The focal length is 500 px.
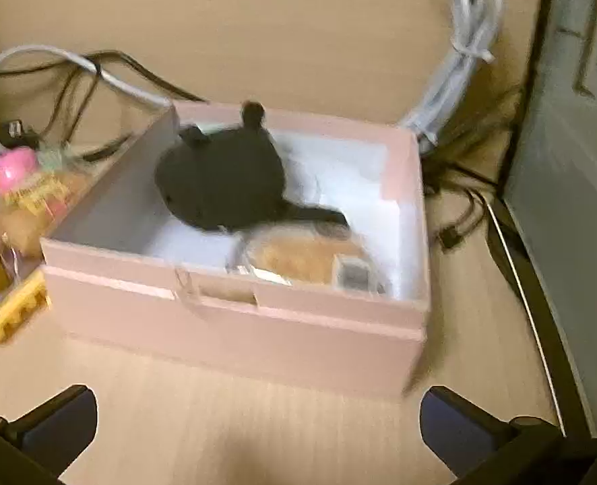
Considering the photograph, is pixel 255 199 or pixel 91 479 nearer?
pixel 91 479

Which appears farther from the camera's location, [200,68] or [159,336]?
[200,68]

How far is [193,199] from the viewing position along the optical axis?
13.26 inches

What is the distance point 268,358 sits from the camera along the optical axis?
0.26 metres

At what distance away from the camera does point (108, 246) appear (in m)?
0.31

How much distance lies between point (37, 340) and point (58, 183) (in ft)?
0.41

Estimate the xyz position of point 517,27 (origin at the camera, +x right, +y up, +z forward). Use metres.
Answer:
(0.189, 0.184, 0.382)

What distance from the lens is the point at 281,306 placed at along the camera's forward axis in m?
0.24

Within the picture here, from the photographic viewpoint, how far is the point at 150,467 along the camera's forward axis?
0.22 metres

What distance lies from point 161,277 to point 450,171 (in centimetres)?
29.3

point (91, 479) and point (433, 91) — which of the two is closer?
point (91, 479)

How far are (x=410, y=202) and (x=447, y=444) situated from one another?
0.24 metres

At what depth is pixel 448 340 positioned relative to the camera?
0.30 m

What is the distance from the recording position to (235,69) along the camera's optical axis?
43.3 centimetres

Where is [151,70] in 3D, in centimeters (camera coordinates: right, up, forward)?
(-13.1, 15.9, 43.7)

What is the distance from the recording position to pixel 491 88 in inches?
16.20

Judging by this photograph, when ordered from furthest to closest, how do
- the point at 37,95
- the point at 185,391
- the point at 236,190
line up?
1. the point at 37,95
2. the point at 236,190
3. the point at 185,391

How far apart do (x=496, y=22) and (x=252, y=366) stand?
0.961 feet

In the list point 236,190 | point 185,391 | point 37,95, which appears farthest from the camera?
point 37,95

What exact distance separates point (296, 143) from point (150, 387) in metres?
0.22

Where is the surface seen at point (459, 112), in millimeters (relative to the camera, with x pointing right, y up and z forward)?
(141, 113, 424)

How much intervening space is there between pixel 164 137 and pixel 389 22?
20.9 cm

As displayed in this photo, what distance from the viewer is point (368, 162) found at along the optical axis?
400 mm
